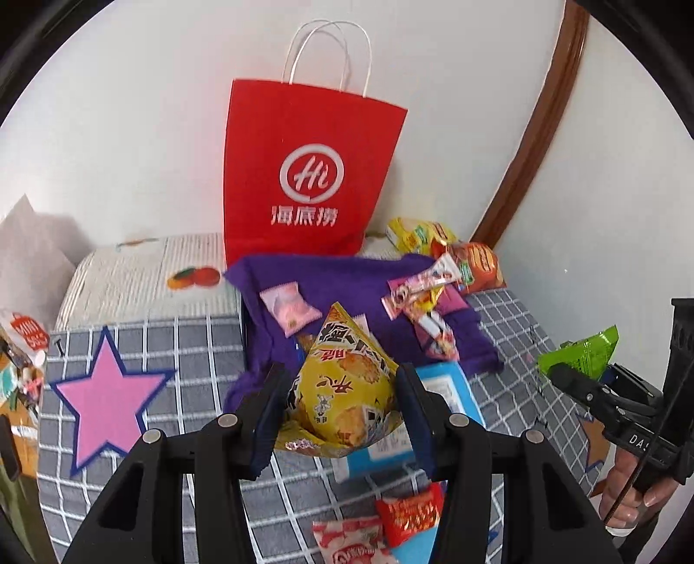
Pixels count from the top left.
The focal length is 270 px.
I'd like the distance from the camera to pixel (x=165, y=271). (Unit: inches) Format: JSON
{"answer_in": 13.3}
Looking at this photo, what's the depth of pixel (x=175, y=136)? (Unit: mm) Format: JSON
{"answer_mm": 280}
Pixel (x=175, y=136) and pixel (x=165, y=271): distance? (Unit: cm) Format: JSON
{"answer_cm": 20.8}
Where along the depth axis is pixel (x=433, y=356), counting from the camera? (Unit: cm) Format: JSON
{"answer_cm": 33.2}
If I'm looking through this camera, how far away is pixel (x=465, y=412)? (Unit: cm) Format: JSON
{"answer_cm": 23.4}
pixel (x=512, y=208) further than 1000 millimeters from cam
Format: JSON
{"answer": false}
